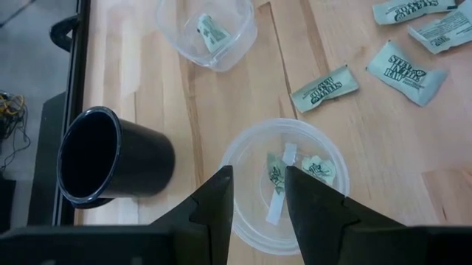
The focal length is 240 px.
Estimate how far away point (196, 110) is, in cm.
30.8
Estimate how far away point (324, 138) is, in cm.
18.3
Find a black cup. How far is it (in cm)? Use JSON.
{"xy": [116, 157], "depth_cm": 22.3}
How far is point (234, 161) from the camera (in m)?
0.218
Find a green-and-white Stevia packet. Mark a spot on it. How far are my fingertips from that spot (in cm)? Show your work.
Where the fingertips would meet: pixel (260, 176), depth: about 11.0 cm
Green-and-white Stevia packet: pixel (335, 85), depth: about 23.5 cm
Ahead = object depth - fingertip depth = 23.5 - 11.0 = 12.5 cm
Right of the fingertips: about 8.6 cm
Down from the fingertips: about -6.8 cm
Distance = sqrt(ahead^2 + right^2 + down^2) = sqrt(12.5^2 + 8.6^2 + (-6.8)^2) = 16.6 cm
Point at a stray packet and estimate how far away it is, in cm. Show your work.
Pixel: (415, 81)
Edges: (378, 52), (436, 91)
Span in the image = sqrt((436 - 378)^2 + (91 - 52)^2) = 70 px
Physical span: about 5.8 cm
Depth = focal length * physical span / span in the image = 240 * 5.8 / 70 = 19.9 cm
